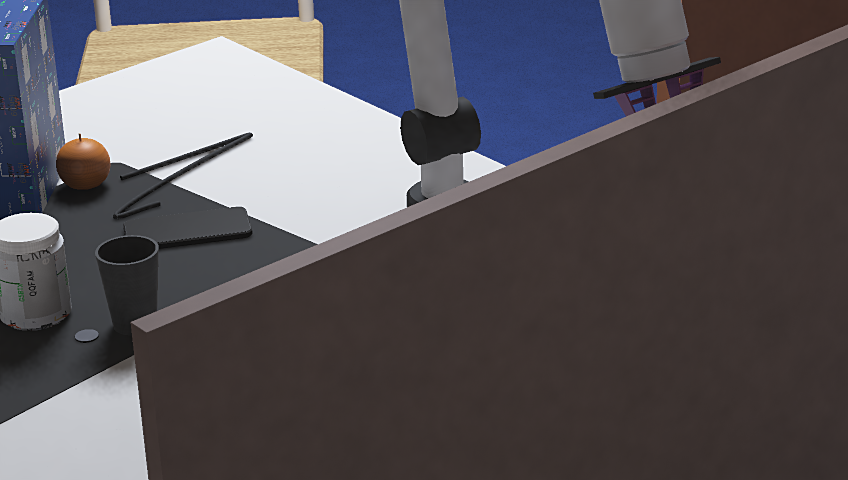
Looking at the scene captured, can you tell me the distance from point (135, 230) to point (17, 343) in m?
0.25

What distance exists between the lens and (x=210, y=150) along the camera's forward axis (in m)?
2.67

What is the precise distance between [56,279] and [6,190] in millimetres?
262

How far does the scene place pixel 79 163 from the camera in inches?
100.49

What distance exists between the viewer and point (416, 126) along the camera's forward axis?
2.41 meters

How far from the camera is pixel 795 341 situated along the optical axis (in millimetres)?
2029

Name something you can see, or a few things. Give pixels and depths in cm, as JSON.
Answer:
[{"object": "coin", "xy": [86, 336], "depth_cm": 227.4}, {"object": "jar", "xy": [32, 272], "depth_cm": 225.6}]

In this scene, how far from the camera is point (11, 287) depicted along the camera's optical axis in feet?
7.43

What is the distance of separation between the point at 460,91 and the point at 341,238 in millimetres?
3311

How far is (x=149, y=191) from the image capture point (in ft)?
8.43

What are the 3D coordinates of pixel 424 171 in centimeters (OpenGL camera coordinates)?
(0.1, 7.7, -245.0)

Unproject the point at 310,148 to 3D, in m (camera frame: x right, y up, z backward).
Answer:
(-0.139, 0.112, -2.672)

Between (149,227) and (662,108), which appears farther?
(149,227)

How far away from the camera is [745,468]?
2.04 meters

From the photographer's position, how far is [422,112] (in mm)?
2412

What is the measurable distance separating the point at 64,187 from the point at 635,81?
87.6 centimetres

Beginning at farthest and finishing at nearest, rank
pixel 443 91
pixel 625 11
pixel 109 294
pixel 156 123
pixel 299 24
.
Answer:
1. pixel 299 24
2. pixel 156 123
3. pixel 443 91
4. pixel 109 294
5. pixel 625 11

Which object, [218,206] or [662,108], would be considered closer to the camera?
[662,108]
